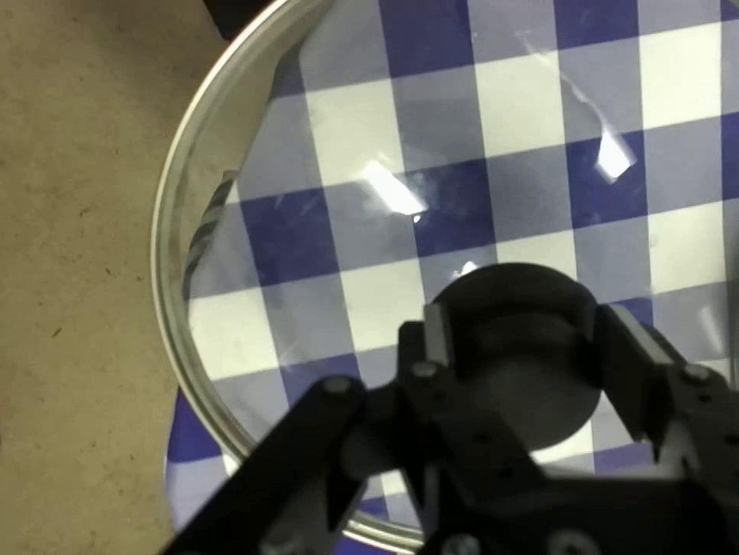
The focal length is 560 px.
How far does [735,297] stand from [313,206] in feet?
0.765

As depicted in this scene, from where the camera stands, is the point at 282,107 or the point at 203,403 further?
the point at 282,107

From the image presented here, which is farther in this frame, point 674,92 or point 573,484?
point 674,92

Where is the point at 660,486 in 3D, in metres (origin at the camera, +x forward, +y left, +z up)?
(0.091, -0.049, -0.035)

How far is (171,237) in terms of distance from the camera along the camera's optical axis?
7.96 inches

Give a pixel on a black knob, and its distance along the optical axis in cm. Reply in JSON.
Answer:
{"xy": [528, 400], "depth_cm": 15.4}

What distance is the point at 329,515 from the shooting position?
4.32 inches

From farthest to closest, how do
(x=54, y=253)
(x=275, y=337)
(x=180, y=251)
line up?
1. (x=54, y=253)
2. (x=275, y=337)
3. (x=180, y=251)

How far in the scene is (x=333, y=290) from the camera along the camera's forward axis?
298mm

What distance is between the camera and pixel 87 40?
1.036 metres

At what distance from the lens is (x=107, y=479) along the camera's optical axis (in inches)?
48.61

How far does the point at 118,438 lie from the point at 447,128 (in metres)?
1.162

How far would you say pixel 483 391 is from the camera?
15.4cm

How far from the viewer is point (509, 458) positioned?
0.090 metres

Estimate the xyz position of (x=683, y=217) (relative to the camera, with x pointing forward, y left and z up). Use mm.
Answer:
(285, -165, 32)

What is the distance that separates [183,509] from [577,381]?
0.852 ft

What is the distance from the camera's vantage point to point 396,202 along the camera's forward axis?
11.26 inches

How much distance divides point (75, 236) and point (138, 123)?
9.72 inches
